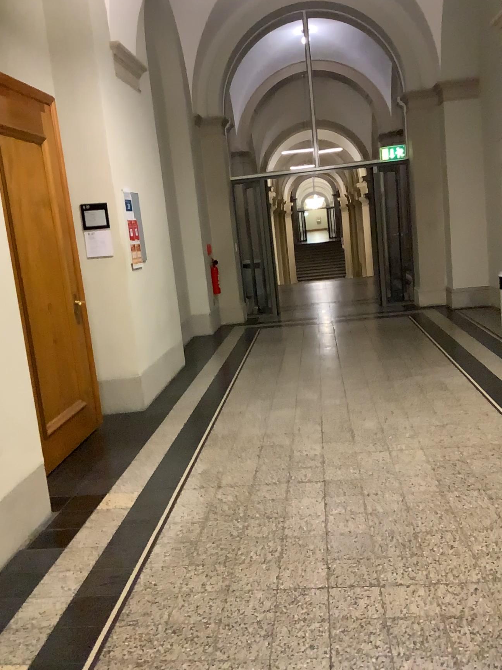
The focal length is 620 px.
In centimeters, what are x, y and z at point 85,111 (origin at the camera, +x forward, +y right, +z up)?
(495, -133, 180)

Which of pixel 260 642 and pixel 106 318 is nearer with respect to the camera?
pixel 260 642

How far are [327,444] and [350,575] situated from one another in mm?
1494

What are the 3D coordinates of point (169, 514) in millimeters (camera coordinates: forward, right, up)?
(3223, -418, -921)

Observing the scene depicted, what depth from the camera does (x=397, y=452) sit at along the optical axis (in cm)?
371

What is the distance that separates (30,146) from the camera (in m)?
4.01

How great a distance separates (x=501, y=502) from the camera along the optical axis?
117 inches

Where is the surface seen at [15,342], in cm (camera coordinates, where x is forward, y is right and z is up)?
(302, -115, -3)

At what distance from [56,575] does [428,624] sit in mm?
1566

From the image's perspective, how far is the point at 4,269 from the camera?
301 centimetres

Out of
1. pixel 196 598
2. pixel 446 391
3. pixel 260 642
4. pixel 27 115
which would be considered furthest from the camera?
pixel 446 391

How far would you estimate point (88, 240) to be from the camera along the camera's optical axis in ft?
15.9

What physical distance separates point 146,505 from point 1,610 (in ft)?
3.20

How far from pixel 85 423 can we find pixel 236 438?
113 cm

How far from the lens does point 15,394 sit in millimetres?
3039

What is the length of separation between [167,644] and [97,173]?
12.2 feet

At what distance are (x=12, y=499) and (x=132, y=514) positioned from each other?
0.61 meters

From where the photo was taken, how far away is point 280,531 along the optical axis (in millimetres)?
2932

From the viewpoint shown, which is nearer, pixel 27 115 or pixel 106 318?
pixel 27 115

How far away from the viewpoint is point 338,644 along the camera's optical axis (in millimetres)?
2134

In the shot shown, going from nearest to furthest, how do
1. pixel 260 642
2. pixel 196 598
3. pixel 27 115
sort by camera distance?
1. pixel 260 642
2. pixel 196 598
3. pixel 27 115

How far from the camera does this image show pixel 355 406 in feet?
15.4
